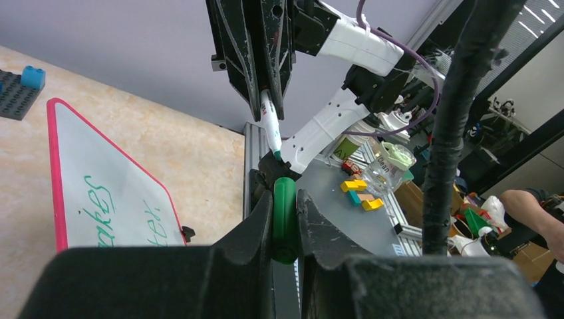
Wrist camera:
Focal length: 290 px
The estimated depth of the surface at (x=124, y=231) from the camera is 32.8 centimetres.
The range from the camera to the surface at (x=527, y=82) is 390.7 centimetres.
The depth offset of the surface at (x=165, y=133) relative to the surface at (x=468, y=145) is -348.4 centimetres.
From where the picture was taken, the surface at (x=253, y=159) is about 81.3 centimetres away.
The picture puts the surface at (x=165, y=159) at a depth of 65.5 centimetres.
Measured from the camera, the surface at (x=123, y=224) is 33.4 centimetres away.
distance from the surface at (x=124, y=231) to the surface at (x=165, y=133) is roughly 42.9 centimetres
